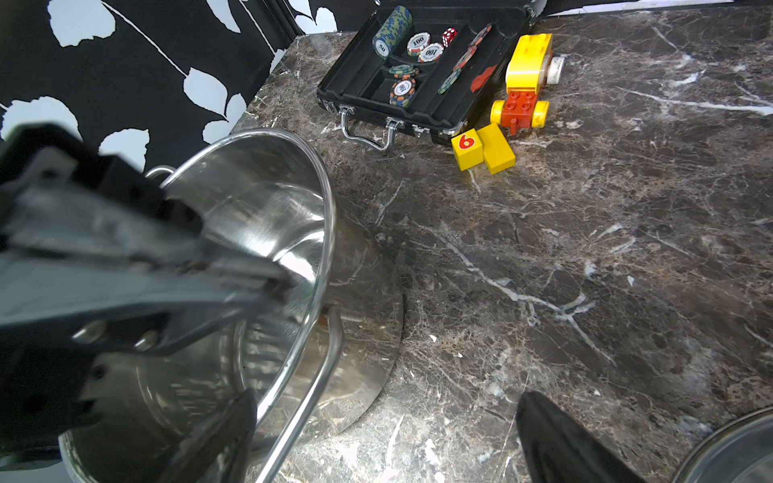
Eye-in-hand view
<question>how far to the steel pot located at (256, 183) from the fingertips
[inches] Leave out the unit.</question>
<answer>10.1</answer>
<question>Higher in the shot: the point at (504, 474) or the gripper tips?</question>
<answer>the gripper tips</answer>
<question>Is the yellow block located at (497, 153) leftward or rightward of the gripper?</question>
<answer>right</answer>
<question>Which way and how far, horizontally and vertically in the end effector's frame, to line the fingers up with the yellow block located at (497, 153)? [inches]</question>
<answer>5.2 right, then 1.5 up</answer>
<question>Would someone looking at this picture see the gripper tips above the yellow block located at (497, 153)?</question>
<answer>no</answer>
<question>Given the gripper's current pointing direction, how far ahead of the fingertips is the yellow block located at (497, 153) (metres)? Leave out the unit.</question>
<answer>0.271</answer>
